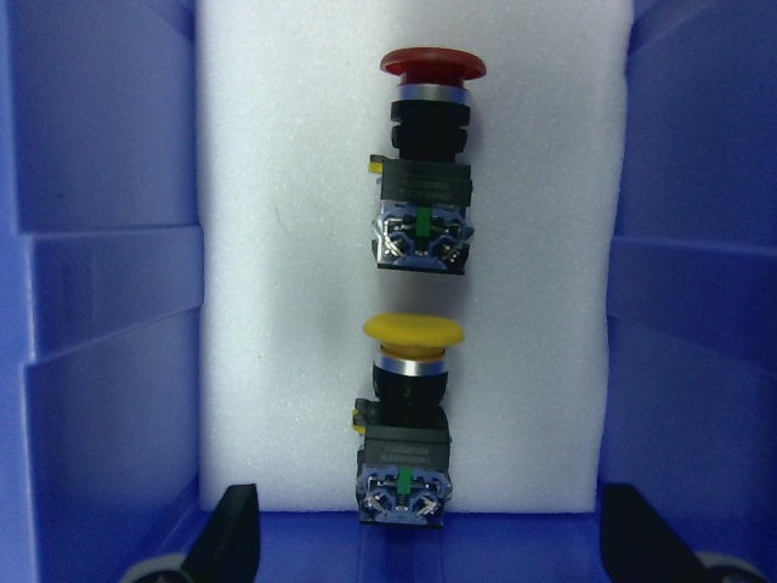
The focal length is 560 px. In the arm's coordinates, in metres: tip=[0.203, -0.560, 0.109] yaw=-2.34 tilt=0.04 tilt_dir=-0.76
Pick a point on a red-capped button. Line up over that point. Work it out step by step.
Red-capped button: pixel (435, 66)
Where the gripper would land: (426, 436)
Gap right in the picture ≈ 0.005 m
Gap up in the picture ≈ 0.133 m
Picture right, in the arm's axes = (cos(yaw), sin(yaw)) = (cos(-2.34), sin(-2.34)) = (-0.696, -0.718)
Picture up, in the arm's axes = (-sin(yaw), cos(yaw)) = (0.718, -0.696)
Move = gap right · picture right + gap up · picture up = 0.005 · (-0.696, -0.718) + 0.133 · (0.718, -0.696) = (0.092, -0.096) m
Goal = tip + move = (0.203, -0.560) + (0.092, -0.096) = (0.295, -0.656) m
Length of the move = √(0.092² + (-0.096)²) = 0.133 m
Lined up already (within 0.02 m)? 0.133 ≥ 0.02, so no
